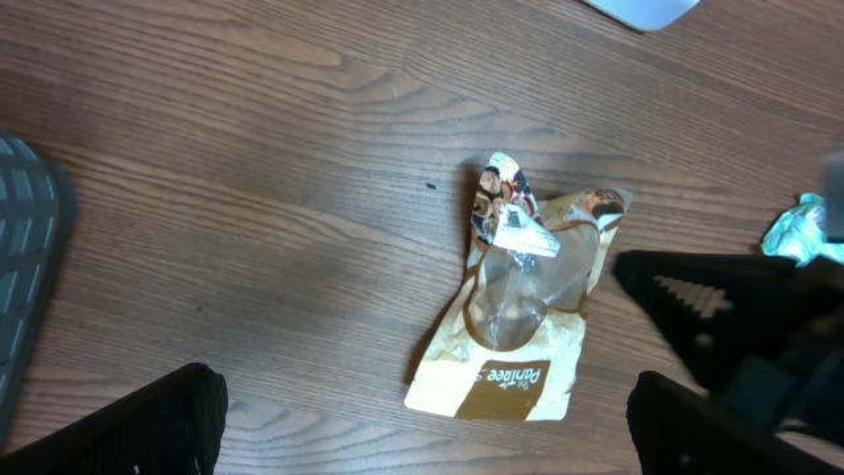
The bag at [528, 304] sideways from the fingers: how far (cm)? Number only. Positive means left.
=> -8.3
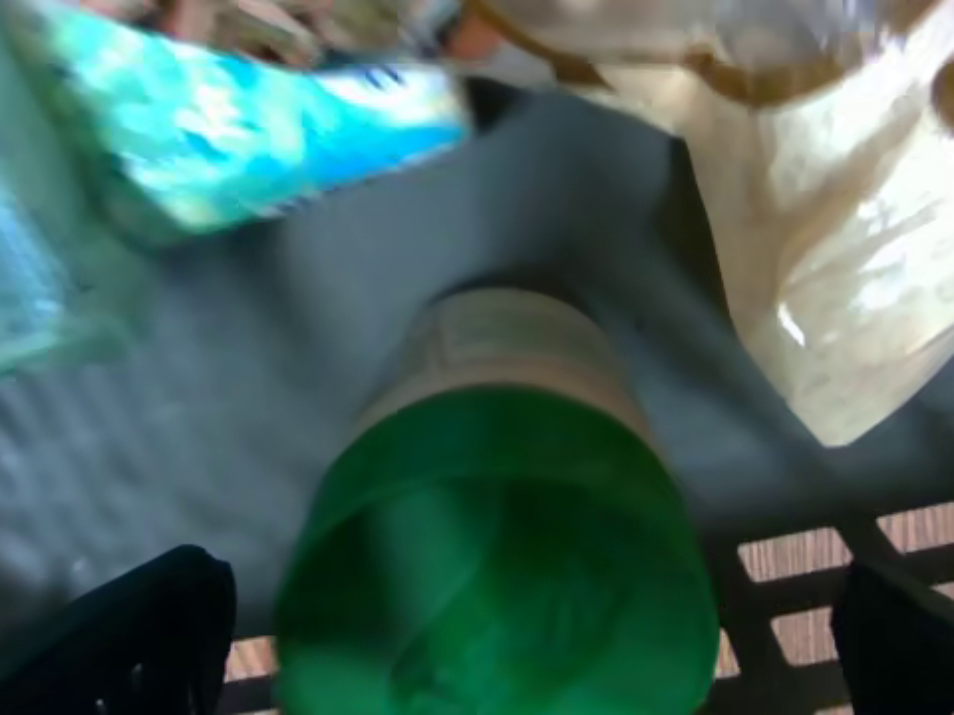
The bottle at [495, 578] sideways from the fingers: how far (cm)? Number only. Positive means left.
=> +0.3
